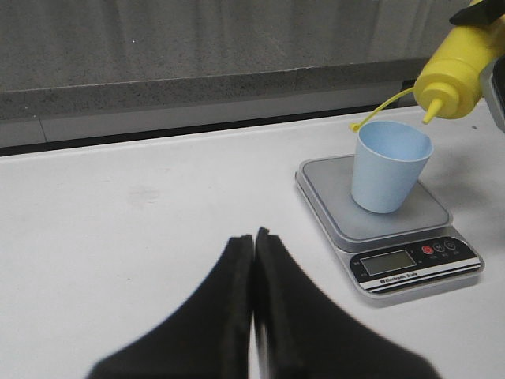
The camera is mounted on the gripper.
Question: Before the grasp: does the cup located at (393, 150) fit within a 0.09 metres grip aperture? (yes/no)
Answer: yes

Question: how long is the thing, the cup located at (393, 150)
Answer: I'd put the cup located at (393, 150) at 0.101 metres.

